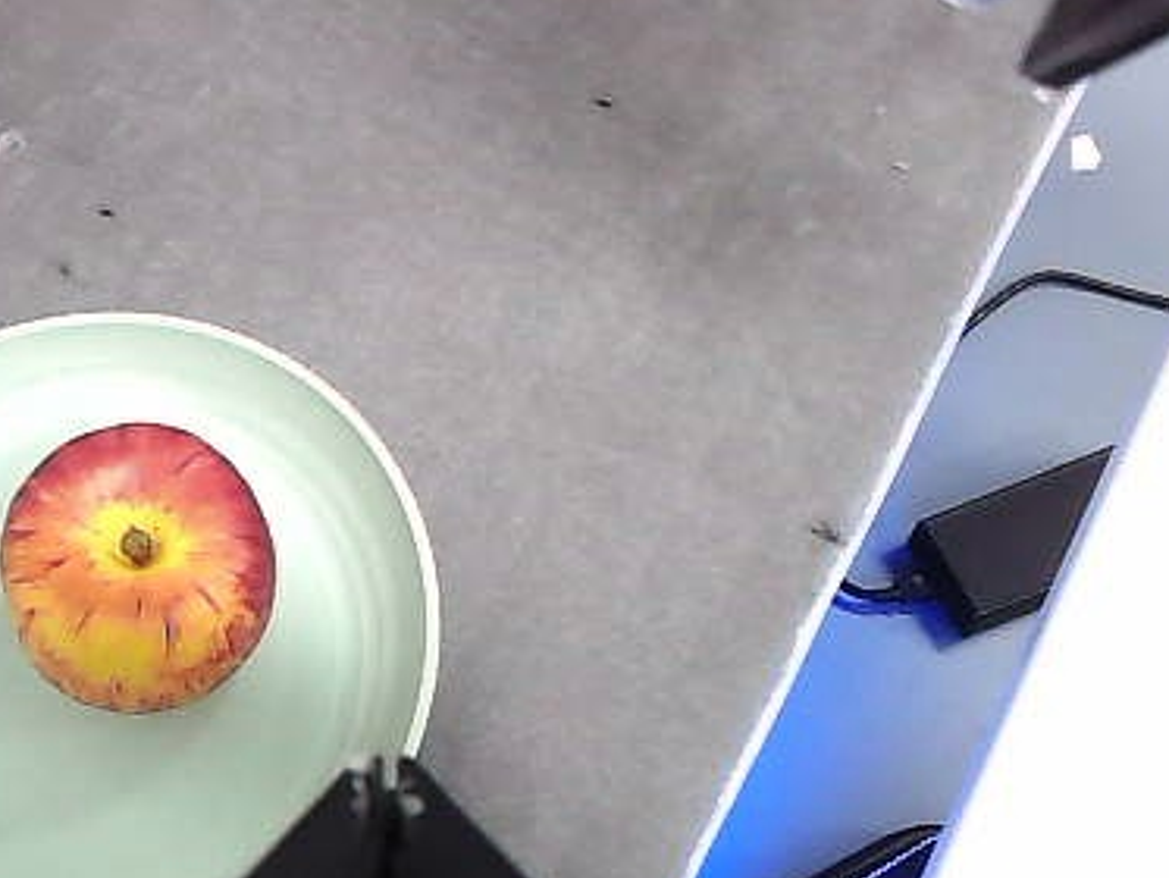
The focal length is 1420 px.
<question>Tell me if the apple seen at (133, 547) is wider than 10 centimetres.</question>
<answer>Nope</answer>
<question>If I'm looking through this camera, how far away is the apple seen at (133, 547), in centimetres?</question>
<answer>33.4 centimetres</answer>
